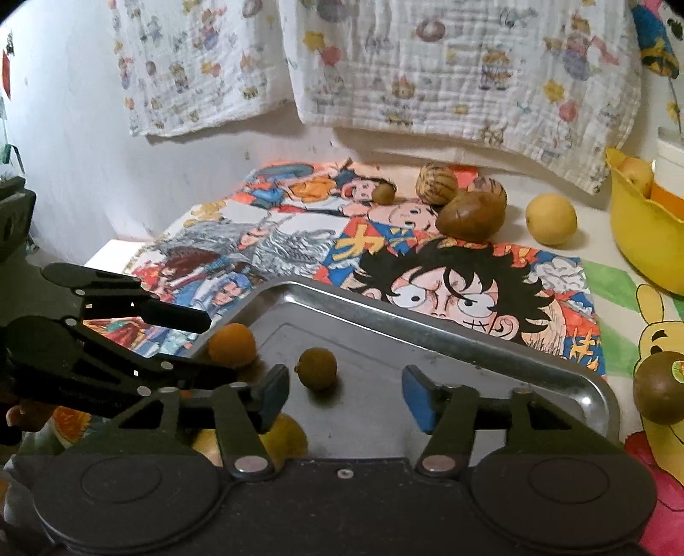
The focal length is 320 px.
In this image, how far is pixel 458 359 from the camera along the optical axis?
0.688 ft

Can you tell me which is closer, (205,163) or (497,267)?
(497,267)

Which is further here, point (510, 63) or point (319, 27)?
point (319, 27)

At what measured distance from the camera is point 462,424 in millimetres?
71

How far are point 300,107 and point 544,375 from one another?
1.349ft

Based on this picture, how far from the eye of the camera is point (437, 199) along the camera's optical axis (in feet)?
1.190

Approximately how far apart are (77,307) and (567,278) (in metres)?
0.391

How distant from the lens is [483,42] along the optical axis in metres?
0.263

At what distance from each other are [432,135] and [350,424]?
0.361 m

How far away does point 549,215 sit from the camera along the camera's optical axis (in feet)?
0.896

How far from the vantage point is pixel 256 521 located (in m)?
0.040

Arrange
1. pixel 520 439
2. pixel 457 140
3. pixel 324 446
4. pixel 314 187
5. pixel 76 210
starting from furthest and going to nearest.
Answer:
pixel 76 210 > pixel 314 187 > pixel 457 140 > pixel 324 446 > pixel 520 439

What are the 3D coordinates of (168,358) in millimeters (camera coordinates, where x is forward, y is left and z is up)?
(153, 97, -35)

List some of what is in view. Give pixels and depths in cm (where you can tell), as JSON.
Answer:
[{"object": "metal tray", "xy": [470, 337], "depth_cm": 20.7}, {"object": "brown avocado-like fruit", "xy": [470, 216], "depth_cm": 28.9}, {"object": "small kiwi", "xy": [383, 192], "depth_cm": 38.0}, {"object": "small brown fruit", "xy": [316, 368], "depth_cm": 19.9}, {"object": "yellow bowl", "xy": [641, 239]}, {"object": "yellow fruit", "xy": [550, 219], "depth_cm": 27.3}]

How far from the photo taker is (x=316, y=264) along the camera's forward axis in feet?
1.039

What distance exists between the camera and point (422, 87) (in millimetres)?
334

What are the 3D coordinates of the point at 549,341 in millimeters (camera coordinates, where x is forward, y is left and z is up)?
(210, -158, -36)

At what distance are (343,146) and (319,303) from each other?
0.284 m
